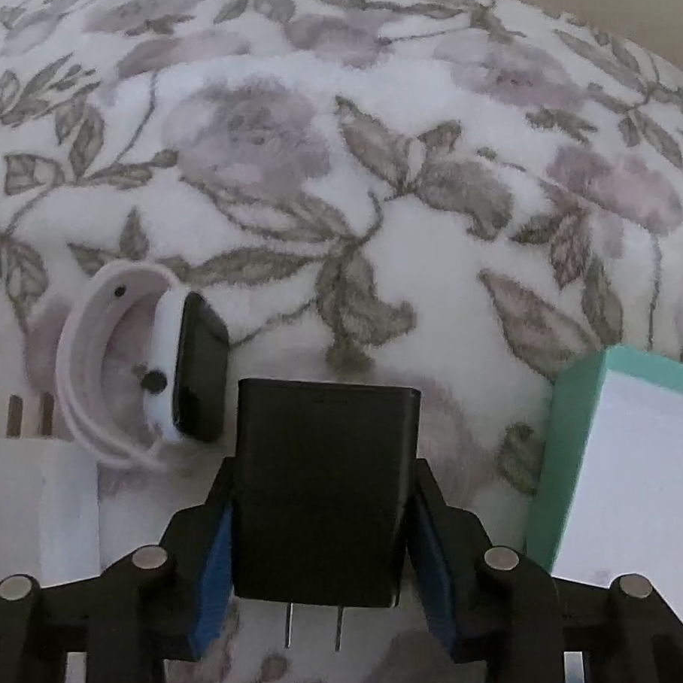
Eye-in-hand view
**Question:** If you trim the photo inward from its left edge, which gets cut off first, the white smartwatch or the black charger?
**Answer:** The white smartwatch.

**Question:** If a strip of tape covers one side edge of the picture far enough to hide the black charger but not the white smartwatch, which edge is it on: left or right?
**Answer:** Right.

